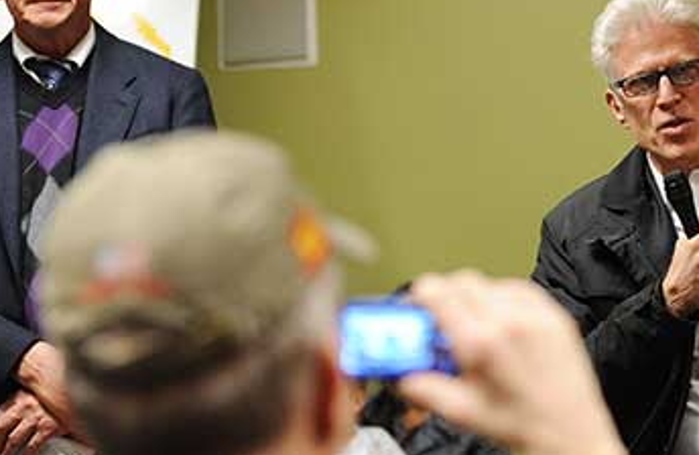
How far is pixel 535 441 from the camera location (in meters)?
1.13

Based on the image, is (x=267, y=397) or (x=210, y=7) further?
(x=210, y=7)

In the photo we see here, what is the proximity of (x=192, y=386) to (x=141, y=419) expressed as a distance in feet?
0.12

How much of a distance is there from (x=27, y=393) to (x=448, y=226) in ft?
8.76

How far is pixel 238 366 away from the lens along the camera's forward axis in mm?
1022

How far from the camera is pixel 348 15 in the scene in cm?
561

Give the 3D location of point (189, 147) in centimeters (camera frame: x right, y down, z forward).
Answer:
(-9, -5, 105)

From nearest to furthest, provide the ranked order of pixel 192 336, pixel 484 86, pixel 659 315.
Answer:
1. pixel 192 336
2. pixel 659 315
3. pixel 484 86

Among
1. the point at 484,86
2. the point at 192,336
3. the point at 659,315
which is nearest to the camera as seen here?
the point at 192,336

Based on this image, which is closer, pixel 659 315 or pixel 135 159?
pixel 135 159

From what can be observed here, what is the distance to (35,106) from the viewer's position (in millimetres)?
3182

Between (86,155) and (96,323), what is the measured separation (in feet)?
6.90

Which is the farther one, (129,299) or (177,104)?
(177,104)

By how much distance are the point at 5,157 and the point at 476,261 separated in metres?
2.60

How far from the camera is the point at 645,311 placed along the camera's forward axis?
3.13 m

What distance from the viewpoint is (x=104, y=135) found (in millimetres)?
3093

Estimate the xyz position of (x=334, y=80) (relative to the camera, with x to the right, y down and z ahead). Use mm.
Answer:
(-48, -463, 5619)

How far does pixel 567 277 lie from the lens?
11.2 feet

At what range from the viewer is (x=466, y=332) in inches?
43.8

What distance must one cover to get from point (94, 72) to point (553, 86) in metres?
2.52

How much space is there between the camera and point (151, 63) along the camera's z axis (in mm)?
3207

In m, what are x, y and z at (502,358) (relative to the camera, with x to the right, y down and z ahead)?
(0.10, 0.08, 1.12)

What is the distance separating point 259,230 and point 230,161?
0.05 m
